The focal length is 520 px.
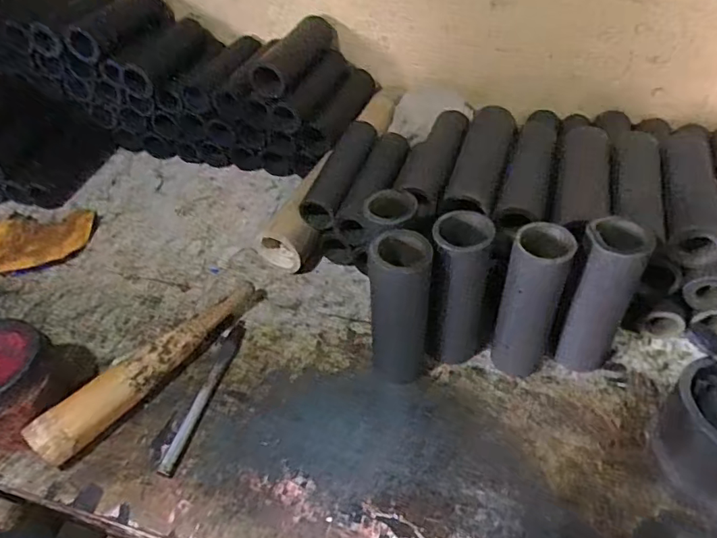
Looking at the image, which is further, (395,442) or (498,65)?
(498,65)

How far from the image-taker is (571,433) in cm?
52.5

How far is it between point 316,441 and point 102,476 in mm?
213

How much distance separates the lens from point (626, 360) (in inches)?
22.82

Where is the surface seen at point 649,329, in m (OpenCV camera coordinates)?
(0.333, 0.069, 0.602)

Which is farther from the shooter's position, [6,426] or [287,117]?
[287,117]

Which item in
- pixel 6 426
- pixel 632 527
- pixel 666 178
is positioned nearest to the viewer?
pixel 632 527

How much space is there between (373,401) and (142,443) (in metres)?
0.241

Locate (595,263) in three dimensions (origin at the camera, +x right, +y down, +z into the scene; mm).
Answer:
(215, -5, 474)

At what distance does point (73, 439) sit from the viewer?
51.2 centimetres

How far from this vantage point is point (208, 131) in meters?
0.883

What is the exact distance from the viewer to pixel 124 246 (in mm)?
774

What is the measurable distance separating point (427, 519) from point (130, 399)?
0.322m

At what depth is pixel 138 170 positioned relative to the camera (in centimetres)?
90.2

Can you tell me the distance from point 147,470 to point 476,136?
1.700 ft

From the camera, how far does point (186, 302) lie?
676 millimetres

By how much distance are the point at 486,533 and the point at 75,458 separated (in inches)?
15.74

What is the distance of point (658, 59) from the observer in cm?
75.2

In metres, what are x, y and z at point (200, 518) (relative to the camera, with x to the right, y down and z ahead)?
(-0.145, 0.229, 0.483)

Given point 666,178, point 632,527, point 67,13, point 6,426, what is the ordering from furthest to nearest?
point 67,13, point 666,178, point 6,426, point 632,527

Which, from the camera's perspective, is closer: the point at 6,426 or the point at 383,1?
the point at 6,426

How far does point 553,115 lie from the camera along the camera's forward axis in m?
0.840

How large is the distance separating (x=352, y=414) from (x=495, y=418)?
0.148 m
